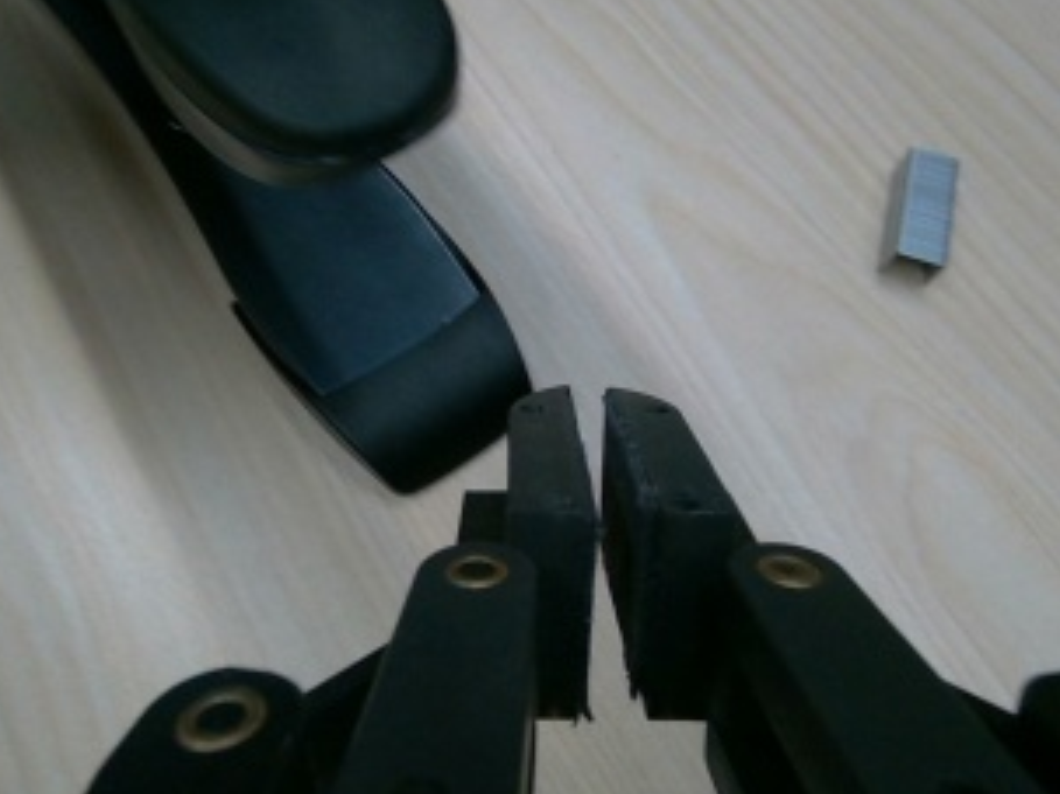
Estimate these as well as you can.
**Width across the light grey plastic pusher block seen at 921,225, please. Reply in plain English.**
About 0.014 meters.

